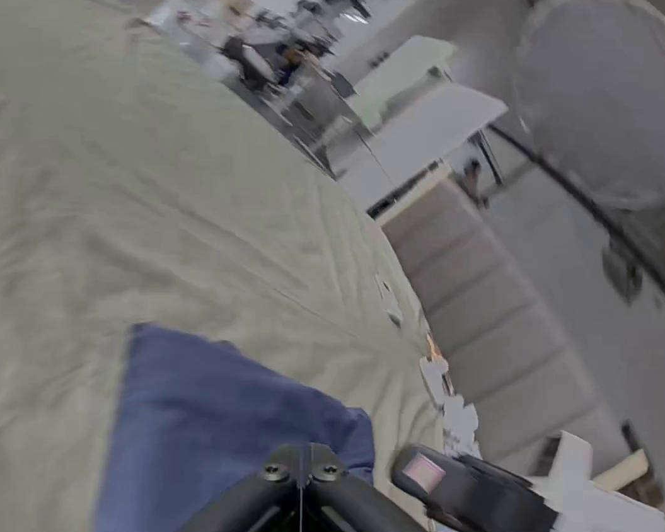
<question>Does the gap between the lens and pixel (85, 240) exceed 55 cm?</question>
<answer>No</answer>
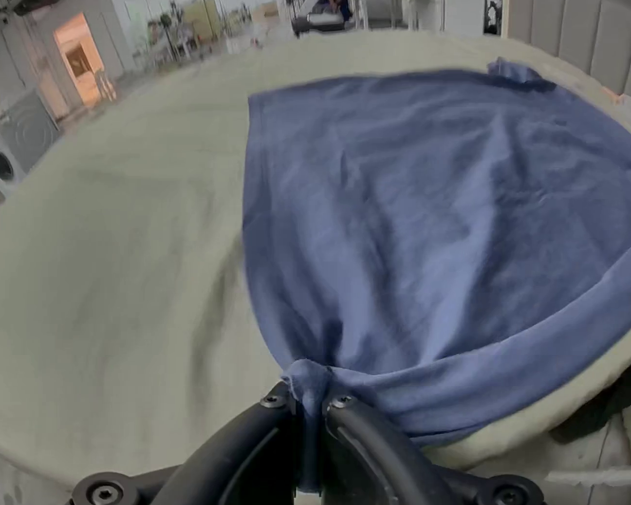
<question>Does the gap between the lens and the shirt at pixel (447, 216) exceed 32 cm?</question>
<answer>No</answer>
